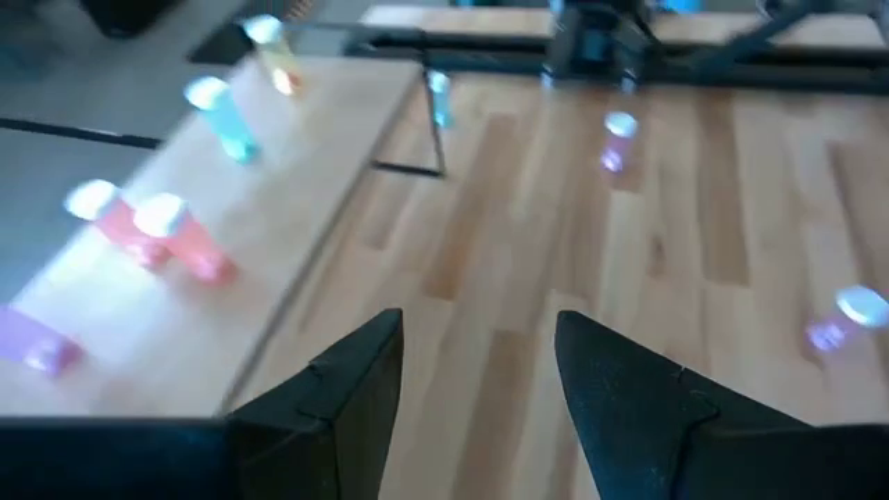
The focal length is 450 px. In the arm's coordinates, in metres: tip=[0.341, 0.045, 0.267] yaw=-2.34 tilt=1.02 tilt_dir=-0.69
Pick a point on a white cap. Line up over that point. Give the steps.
White cap: at (863, 304)
Spot straight below the gripper: below the image
Gap right in the image ~ 0.265 m
Gap up in the image ~ 0.119 m
Image right, in the arm's axes = (cos(yaw), sin(yaw)) = (cos(-2.34), sin(-2.34)) = (-0.696, -0.718)
Image up, in the arm's axes = (-sin(yaw), cos(yaw)) = (0.718, -0.696)
Move = gap right * image right + gap up * image up = 0.265 * (-0.696, -0.718) + 0.119 * (0.718, -0.696) = (-0.099, -0.273) m
Goal = tip + move = (0.341, 0.045) + (-0.099, -0.273) = (0.242, -0.228) m
Distance to move = sqrt((-0.099)**2 + (-0.273)**2) = 0.290 m
Lined up already (within 0.02 m)? 0.290 >= 0.02, so no
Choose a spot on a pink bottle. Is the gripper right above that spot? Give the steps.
Pink bottle: at (164, 220)
Spot straight below the gripper: below the image
Gap right in the image ~ -0.183 m
Gap up in the image ~ 0.120 m
Image right, in the arm's axes = (cos(yaw), sin(yaw)) = (cos(-2.34), sin(-2.34)) = (-0.696, -0.718)
Image up, in the arm's axes = (-sin(yaw), cos(yaw)) = (0.718, -0.696)
Move = gap right * image right + gap up * image up = -0.183 * (-0.696, -0.718) + 0.120 * (0.718, -0.696) = (0.214, 0.048) m
Goal = tip + move = (0.341, 0.045) + (0.214, 0.048) = (0.555, 0.093) m
Distance to move = sqrt(0.214**2 + 0.048**2) = 0.219 m
Lined up (within 0.02 m)? 0.219 >= 0.02, so no
